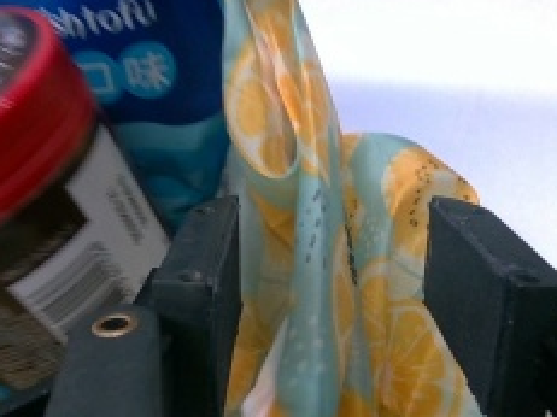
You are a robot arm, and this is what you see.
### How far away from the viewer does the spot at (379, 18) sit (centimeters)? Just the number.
34.4

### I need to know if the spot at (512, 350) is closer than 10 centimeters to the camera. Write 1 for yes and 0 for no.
1

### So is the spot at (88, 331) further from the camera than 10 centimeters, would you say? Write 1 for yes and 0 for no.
0

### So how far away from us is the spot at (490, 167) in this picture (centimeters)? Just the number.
23.4

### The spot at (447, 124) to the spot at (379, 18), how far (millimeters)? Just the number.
121

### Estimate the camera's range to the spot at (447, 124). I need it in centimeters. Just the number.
25.9

